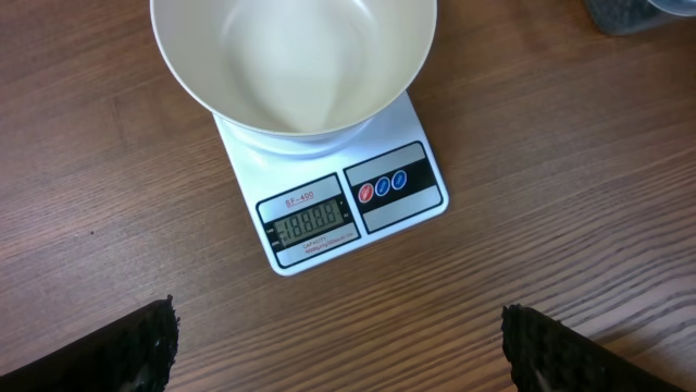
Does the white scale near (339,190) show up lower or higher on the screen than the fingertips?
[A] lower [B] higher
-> [B] higher
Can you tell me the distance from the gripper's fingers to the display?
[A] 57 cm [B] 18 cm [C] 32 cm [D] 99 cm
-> [B] 18 cm
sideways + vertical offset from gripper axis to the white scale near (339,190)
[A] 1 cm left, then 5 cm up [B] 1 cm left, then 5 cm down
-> [B] 1 cm left, then 5 cm down
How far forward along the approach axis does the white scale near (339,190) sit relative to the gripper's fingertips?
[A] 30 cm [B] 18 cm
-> [B] 18 cm
